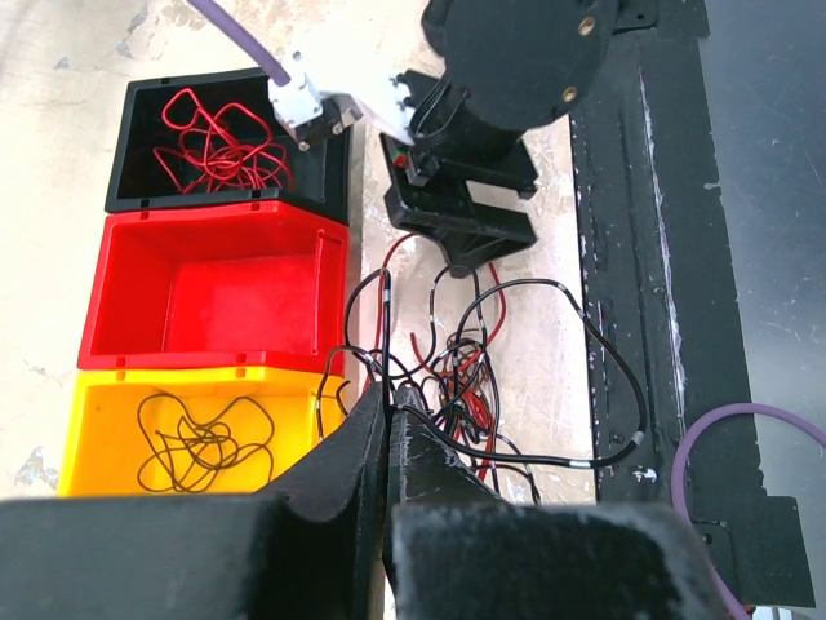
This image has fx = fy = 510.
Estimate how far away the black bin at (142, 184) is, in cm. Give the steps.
Real size: about 18.3 cm
Opposite edges: (119, 137), (350, 148)
Size in pixels = sqrt((350 - 119)^2 + (148 - 137)^2) = 231 px
Distance = focal length * real size / size in pixels = 510 * 18.3 / 231 = 40.4 cm
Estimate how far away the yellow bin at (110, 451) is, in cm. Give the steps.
Real size: about 16.7 cm
Opposite edges: (68, 434), (317, 428)
Size in pixels = sqrt((317 - 68)^2 + (434 - 428)^2) = 249 px
Distance = focal length * real size / size in pixels = 510 * 16.7 / 249 = 34.2 cm
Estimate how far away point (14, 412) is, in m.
0.432
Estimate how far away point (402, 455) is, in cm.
9.3
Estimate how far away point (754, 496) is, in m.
0.338
